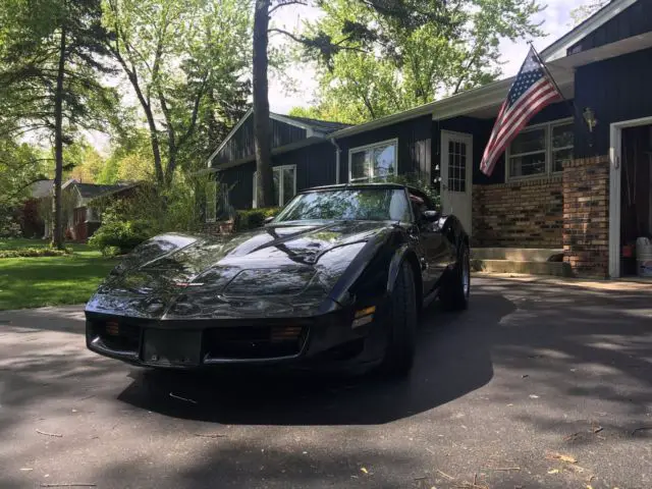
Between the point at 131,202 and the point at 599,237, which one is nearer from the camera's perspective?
the point at 599,237

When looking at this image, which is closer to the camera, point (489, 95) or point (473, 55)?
point (489, 95)

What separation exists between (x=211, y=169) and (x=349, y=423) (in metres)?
18.7

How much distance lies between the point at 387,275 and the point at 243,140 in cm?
1711

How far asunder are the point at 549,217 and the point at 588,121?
2.91 metres

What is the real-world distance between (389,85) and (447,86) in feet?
12.7

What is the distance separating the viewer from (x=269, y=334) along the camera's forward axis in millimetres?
2463

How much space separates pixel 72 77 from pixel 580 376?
2326 centimetres

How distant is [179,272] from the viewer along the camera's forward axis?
2977mm

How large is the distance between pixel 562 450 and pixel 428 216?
232 centimetres

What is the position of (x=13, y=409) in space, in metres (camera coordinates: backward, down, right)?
(-2.74, 0.90, -1.71)

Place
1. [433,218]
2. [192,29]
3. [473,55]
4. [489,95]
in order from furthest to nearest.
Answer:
[473,55] → [192,29] → [489,95] → [433,218]

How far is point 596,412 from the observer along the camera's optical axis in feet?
8.17

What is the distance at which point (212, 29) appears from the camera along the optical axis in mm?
27312

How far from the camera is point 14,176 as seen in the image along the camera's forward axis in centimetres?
2670

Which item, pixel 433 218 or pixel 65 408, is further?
pixel 433 218

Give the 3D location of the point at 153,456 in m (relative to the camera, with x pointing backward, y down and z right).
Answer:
(-2.10, 0.89, -0.73)

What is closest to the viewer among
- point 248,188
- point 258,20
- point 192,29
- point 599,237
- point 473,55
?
point 599,237

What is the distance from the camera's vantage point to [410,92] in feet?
110

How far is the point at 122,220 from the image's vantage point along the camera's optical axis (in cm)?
1891

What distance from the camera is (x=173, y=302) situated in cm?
262

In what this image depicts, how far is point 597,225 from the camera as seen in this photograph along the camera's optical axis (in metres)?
7.72

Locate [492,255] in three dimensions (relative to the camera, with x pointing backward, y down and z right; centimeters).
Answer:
(-1000, 21, 333)
